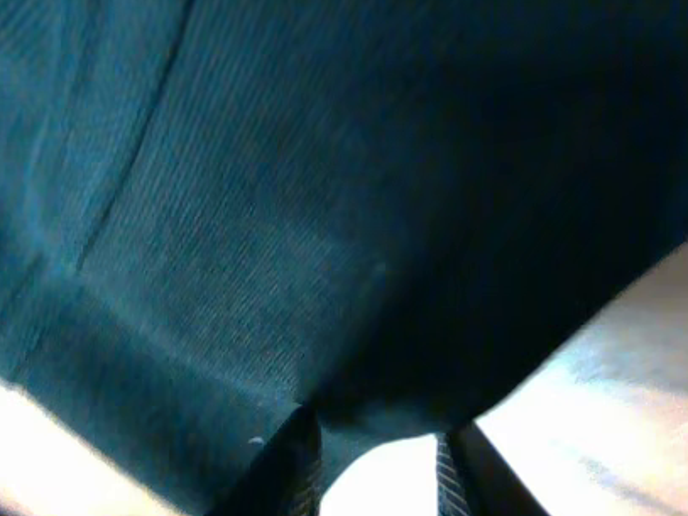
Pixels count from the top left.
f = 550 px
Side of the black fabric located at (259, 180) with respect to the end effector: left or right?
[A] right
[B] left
B
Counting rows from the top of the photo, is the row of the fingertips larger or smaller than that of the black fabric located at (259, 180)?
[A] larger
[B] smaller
A
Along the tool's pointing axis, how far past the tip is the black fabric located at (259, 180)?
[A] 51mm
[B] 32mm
B
